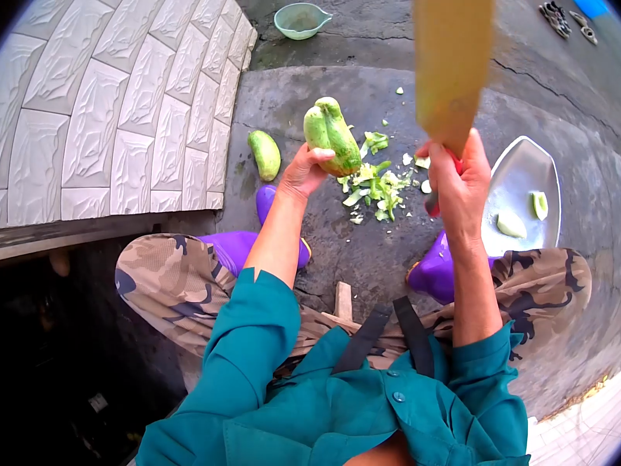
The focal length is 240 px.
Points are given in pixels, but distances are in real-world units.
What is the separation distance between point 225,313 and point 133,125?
347mm

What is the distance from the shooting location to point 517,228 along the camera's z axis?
479 millimetres

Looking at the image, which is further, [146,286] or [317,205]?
[317,205]

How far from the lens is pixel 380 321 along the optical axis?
1.102 feet

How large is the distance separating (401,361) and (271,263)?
22.8 centimetres

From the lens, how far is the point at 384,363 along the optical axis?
0.888 ft

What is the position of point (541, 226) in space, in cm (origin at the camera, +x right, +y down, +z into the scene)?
(68.3, -1.8, 45.7)

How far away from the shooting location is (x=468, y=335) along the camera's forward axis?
21.6cm

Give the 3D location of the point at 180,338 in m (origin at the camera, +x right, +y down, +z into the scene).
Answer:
(-0.186, 0.149, 0.278)

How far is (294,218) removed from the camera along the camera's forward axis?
37.7 cm

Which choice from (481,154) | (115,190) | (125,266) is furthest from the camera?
(115,190)

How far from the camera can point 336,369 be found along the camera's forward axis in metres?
0.26

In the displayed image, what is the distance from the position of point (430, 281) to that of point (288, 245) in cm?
33.7

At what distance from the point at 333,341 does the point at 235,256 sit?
20.6cm

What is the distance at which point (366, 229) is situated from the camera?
597mm

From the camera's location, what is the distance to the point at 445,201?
19.8 cm

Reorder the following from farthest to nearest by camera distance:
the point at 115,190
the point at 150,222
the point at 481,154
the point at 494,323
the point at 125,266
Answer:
the point at 150,222 > the point at 115,190 > the point at 125,266 > the point at 494,323 > the point at 481,154

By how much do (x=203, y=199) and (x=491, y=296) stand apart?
605 mm

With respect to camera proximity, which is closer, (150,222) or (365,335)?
(365,335)

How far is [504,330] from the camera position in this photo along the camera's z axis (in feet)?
0.65

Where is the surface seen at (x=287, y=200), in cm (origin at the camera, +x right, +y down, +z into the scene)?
(-3.6, -5.2, 37.8)

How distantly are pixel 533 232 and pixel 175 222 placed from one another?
1.11m

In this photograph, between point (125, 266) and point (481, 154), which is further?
point (125, 266)
